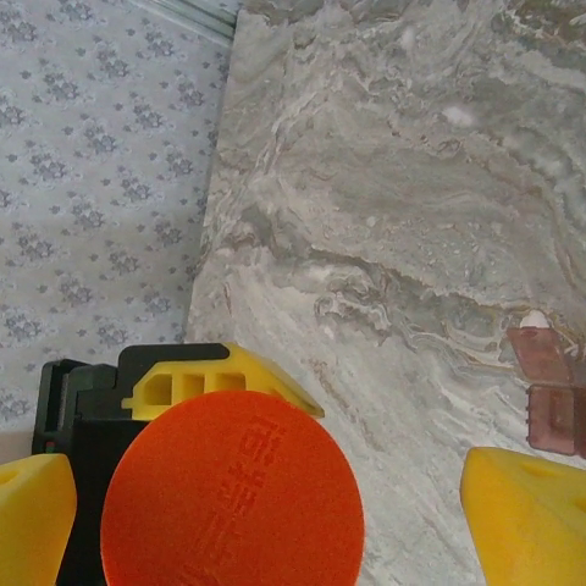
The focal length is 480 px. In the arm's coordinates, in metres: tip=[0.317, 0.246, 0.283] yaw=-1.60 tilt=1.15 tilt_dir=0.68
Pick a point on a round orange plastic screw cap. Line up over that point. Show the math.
Round orange plastic screw cap: pixel (232, 493)
Spot straight below the gripper: (283, 473)
Offset right in the picture ≈ -0.008 m
Offset up in the picture ≈ -0.004 m
Picture right, in the arm's axes = (cos(yaw), sin(yaw)) = (cos(-1.60), sin(-1.60)) = (-0.029, -1.000)
Picture up, in the arm's axes = (-sin(yaw), cos(yaw)) = (1.000, -0.029)
Move = offset right × picture right + offset up × picture up = -0.008 × (-0.029, -1.000) + (-0.004) × (1.000, -0.029) = (-0.004, 0.008) m
Goal = tip + move = (0.317, 0.246) + (-0.004, 0.008) = (0.313, 0.254) m
Distance to move = √((-0.004)² + 0.008²) = 0.009 m
Already lined up (within 0.02 m)? 0.009 < 0.02, so yes
